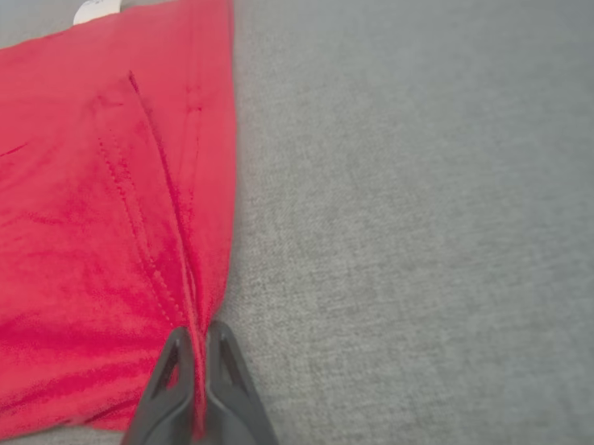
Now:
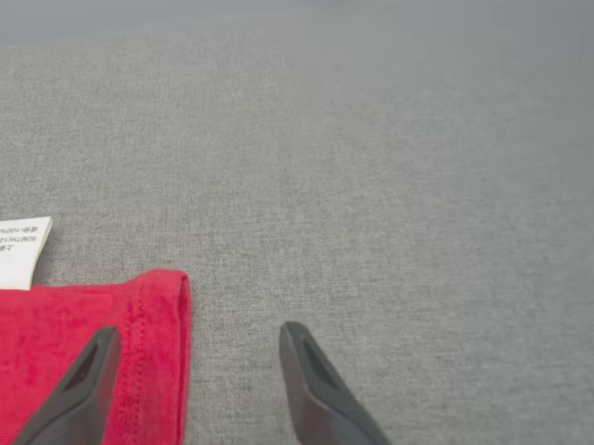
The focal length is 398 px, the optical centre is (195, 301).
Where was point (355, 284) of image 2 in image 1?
[388, 25]
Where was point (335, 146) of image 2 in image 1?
out of view
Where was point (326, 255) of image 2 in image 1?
[357, 15]
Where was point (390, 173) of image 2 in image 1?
out of view
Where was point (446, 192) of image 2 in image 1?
out of view
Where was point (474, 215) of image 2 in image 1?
out of view
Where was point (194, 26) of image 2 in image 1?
out of view
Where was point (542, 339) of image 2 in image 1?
[570, 17]
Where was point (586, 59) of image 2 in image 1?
out of view
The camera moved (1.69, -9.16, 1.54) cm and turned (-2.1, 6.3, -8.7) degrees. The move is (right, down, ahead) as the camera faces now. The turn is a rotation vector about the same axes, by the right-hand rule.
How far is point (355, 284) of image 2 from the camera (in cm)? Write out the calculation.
In image 1: (388, 25)
Lens distortion: too large to triangulate
Estimated depth ≈ 13.3 cm
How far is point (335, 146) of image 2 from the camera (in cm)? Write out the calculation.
In image 1: out of view, so can't triangulate
Estimated depth ≈ 16.6 cm
